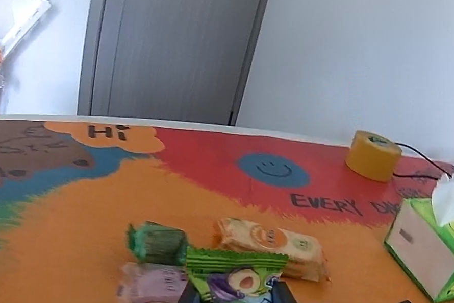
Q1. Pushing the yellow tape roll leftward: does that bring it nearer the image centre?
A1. yes

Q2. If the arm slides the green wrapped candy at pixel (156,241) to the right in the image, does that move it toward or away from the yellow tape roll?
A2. toward

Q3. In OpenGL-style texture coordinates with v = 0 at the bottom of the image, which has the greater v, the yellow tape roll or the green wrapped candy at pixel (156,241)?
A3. the yellow tape roll

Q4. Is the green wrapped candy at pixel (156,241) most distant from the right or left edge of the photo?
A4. right

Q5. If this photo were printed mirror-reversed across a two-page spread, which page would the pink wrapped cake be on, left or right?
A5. right

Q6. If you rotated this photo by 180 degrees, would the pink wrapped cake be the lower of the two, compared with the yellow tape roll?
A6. no

